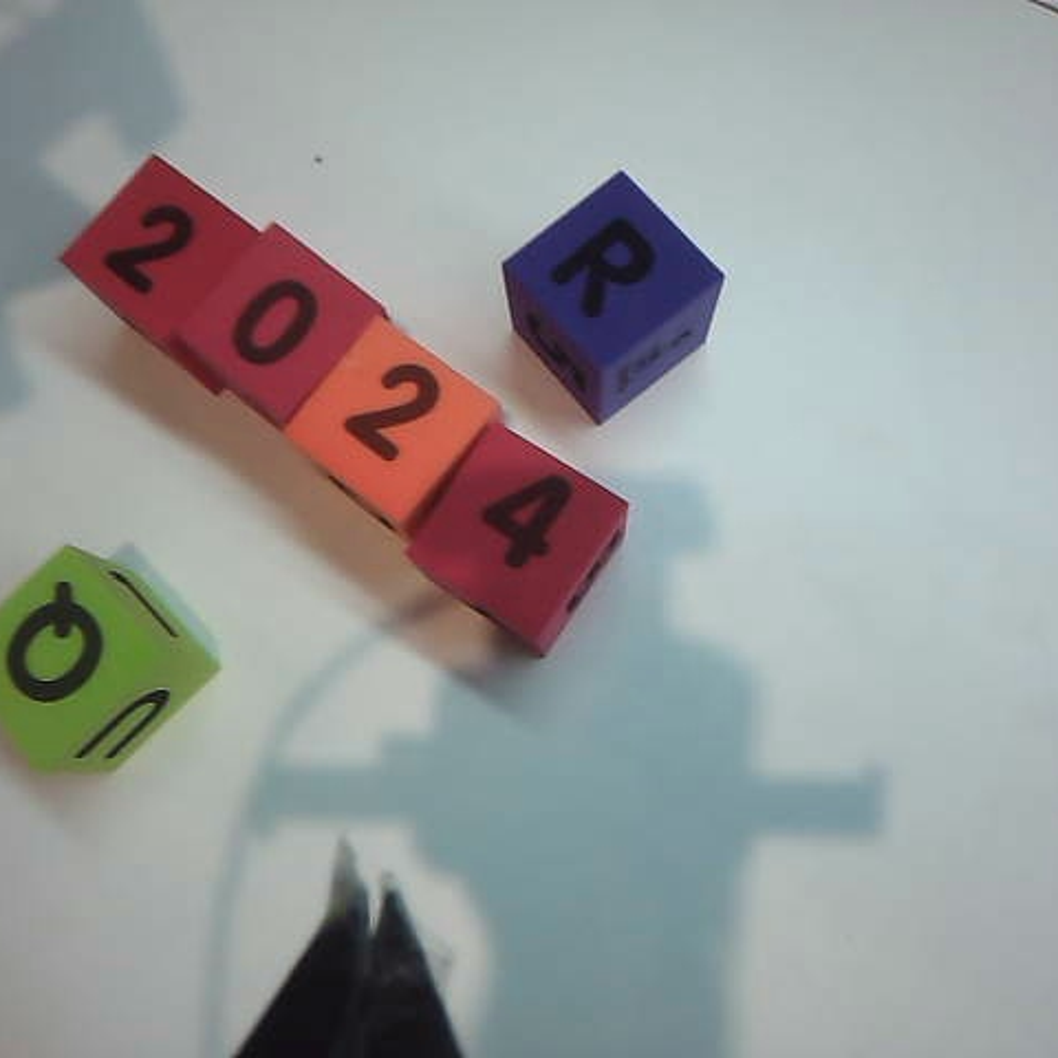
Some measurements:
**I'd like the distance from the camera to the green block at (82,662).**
Estimated at 31.1cm.

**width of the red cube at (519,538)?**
roughly 5.4cm

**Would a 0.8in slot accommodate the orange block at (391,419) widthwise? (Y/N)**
N

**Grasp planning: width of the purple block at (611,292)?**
About 6.2cm, judging by the image.

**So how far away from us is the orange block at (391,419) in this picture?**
It's roughly 31.7cm from the lens.

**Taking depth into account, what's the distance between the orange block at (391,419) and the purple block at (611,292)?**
Roughly 8.1cm in a straight line.

